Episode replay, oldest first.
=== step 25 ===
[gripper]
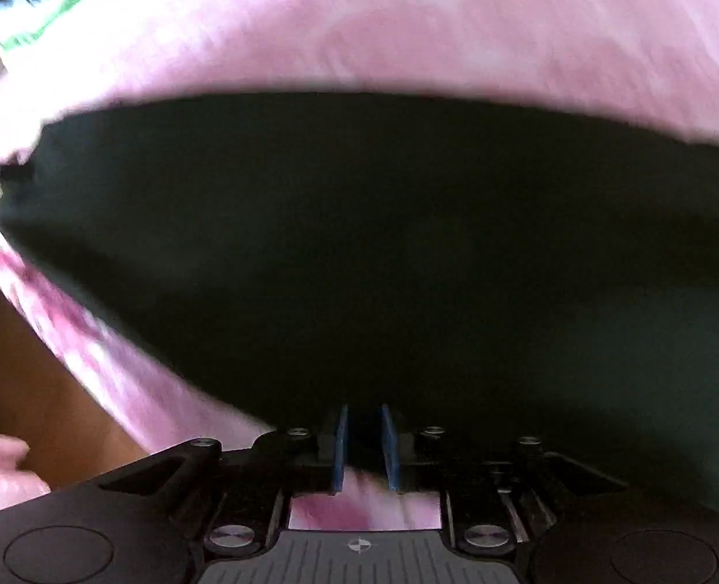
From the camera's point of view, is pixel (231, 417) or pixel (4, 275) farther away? pixel (4, 275)
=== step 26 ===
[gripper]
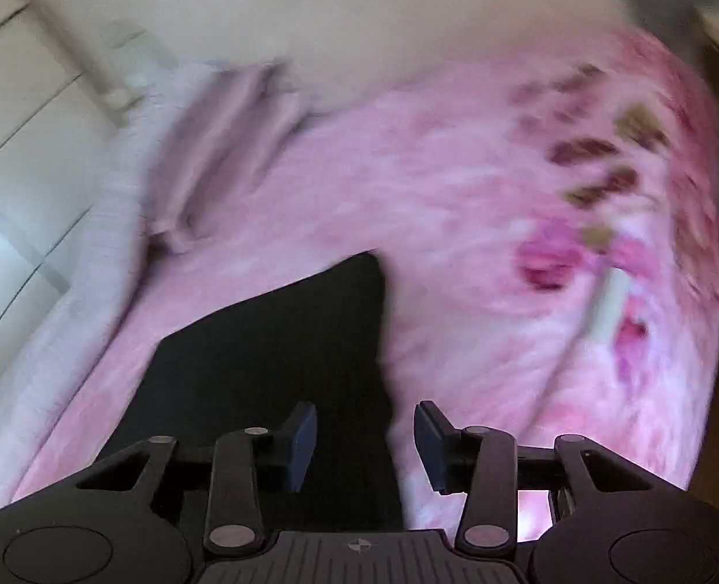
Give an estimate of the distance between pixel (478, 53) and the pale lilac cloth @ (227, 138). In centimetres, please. roughly 52.5 centimeters
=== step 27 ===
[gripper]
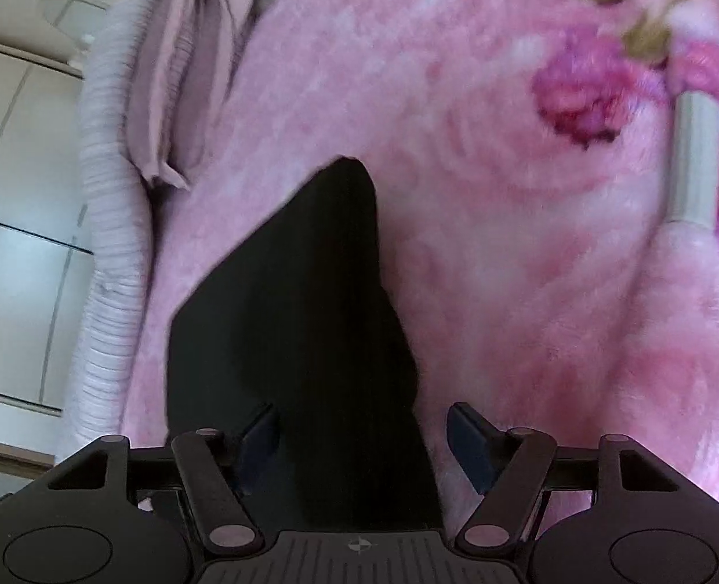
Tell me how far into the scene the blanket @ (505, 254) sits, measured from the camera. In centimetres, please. roughly 17.3 centimeters
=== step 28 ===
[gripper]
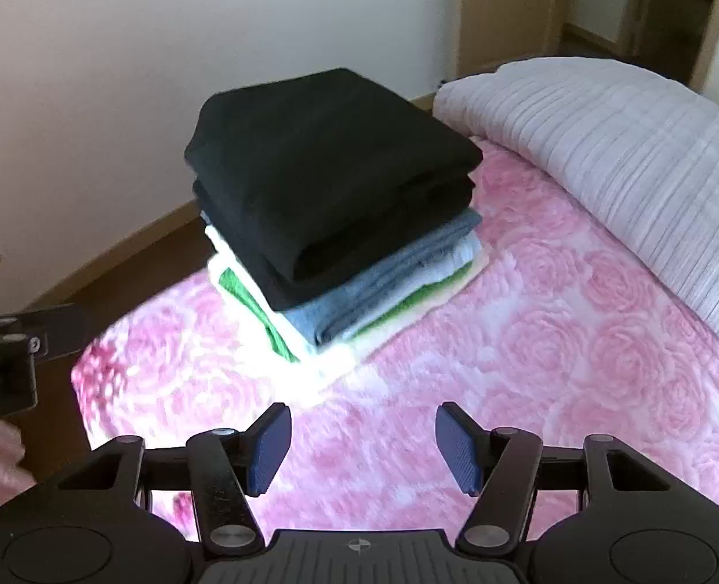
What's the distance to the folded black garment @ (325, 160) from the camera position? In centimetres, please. roughly 38.1 centimeters
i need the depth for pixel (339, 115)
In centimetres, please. roughly 43.3 centimeters
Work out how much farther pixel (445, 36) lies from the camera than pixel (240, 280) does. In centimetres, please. roughly 112.1 centimeters
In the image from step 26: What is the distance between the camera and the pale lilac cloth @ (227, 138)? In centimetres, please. roughly 83.9 centimeters
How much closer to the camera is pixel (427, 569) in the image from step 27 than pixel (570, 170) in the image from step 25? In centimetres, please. 10.5 centimeters
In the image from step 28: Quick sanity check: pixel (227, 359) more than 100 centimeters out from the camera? no
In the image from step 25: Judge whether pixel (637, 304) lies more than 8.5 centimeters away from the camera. yes
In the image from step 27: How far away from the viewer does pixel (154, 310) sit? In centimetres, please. roughly 74.2 centimeters
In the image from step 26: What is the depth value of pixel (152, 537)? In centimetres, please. roughly 5.1 centimeters
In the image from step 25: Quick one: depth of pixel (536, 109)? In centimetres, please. roughly 16.9 centimeters
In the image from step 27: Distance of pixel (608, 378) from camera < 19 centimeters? yes
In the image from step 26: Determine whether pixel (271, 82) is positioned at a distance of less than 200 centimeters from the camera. yes
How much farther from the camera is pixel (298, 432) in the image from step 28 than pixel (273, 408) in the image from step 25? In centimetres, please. 34.3 centimeters
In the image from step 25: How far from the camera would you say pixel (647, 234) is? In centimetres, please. roughly 13.9 centimeters
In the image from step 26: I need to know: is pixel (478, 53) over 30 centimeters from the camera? yes
